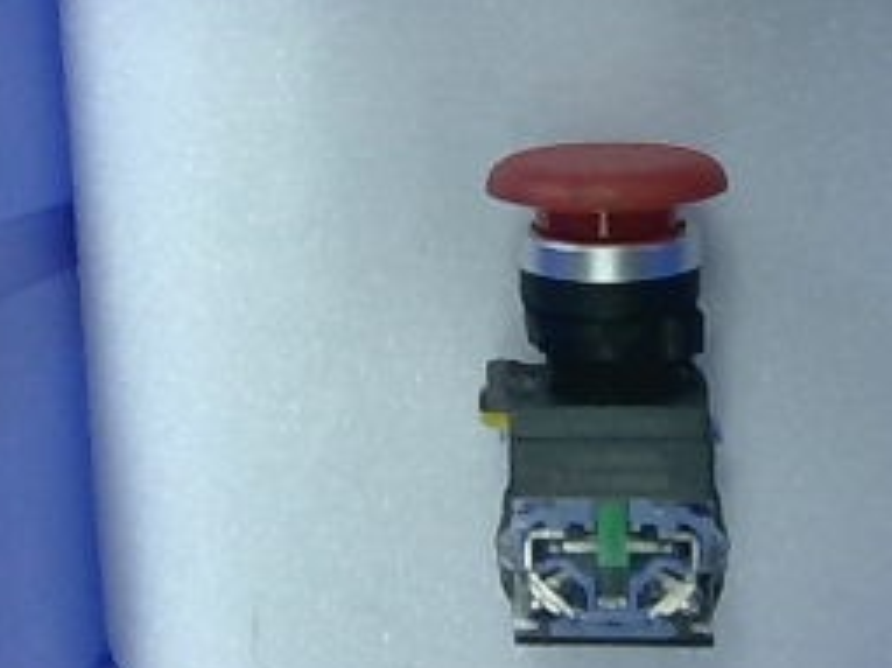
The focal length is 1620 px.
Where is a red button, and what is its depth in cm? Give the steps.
Pixel: (592, 194)
Edge pixels: (491, 194), (718, 194)
Apparent size = 718 - 491 = 227 px
True size ≈ 3.5 cm
Depth = focal length × true size / apparent size = 1620 × 3.5 / 227 = 25.0 cm
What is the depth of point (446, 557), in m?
0.29
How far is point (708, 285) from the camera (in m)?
0.28
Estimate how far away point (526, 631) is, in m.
0.26
